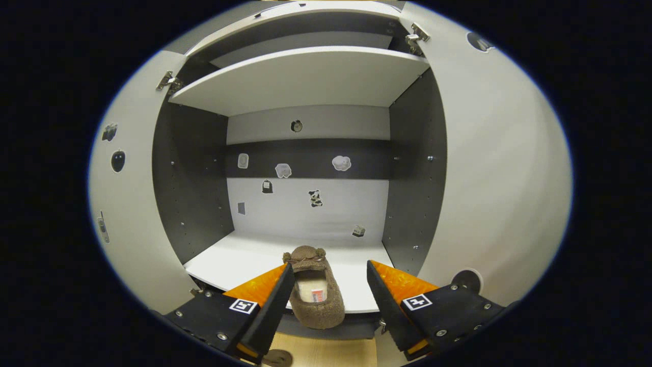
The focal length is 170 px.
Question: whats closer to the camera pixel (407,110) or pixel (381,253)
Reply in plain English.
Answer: Looks like pixel (407,110).

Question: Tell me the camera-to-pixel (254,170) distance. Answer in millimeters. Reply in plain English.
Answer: 454 mm or so.

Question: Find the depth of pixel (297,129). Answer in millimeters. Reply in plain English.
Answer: 419 mm from the camera.

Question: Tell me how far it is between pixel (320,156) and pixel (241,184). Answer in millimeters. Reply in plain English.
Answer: Roughly 269 mm in a straight line.

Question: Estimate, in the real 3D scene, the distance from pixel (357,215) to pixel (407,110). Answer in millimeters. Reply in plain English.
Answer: About 339 mm, straight-line.

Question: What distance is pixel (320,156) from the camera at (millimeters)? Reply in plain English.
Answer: 433 mm or so.

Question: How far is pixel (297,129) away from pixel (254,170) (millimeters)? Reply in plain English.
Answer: About 187 mm apart.

